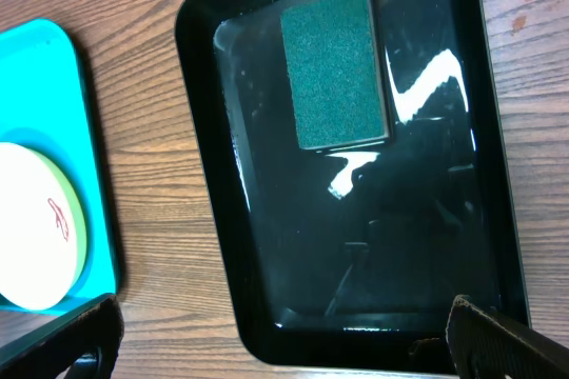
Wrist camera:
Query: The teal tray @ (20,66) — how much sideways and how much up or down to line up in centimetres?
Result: 28.4 to the left and 3.9 up
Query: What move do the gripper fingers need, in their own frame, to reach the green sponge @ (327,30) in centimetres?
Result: 2.6 to the right, 7.3 up and 16.0 forward
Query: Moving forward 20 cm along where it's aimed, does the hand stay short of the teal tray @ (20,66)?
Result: Yes
